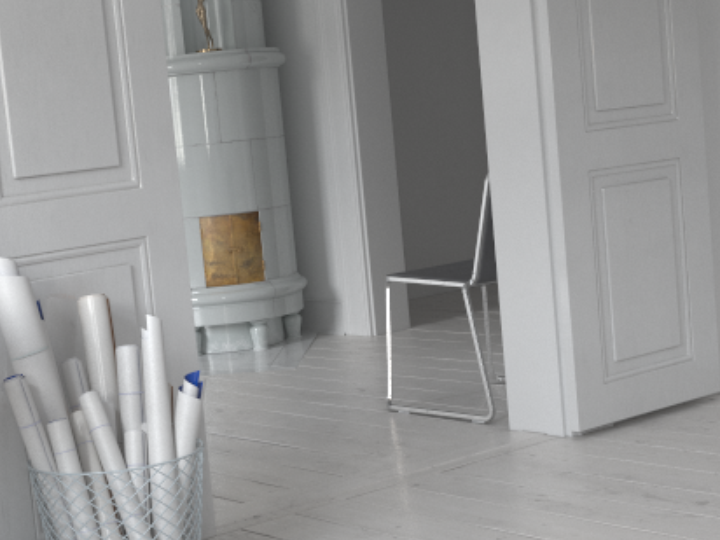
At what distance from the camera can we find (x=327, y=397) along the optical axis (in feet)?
18.5

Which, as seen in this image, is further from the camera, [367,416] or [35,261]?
[367,416]

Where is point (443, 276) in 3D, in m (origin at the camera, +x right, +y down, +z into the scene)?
(0.27, 0.02, 5.12)

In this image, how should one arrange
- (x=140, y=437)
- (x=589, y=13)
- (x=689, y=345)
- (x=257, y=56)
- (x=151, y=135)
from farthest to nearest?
(x=257, y=56), (x=689, y=345), (x=589, y=13), (x=151, y=135), (x=140, y=437)

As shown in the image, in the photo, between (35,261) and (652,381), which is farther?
(652,381)

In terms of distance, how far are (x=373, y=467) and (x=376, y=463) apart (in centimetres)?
5

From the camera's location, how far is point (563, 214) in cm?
453

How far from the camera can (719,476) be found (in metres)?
4.05

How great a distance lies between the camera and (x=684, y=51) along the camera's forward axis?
487 cm

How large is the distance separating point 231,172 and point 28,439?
3.82 meters

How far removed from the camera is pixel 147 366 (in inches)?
128

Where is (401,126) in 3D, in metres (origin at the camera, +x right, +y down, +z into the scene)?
(0.21, -0.76, 8.32)

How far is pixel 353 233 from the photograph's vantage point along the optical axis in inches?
280

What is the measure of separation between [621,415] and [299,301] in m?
2.66

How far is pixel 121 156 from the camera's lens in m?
3.53

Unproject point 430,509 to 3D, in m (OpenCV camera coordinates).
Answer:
(0.18, 0.60, 3.93)

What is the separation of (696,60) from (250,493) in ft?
6.35

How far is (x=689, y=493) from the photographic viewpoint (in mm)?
3900

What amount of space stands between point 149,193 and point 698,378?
211 centimetres

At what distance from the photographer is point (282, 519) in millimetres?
3936

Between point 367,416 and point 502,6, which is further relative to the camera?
point 367,416

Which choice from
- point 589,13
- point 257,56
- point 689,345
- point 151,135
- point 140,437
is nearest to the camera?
point 140,437

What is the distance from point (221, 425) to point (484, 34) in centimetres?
160
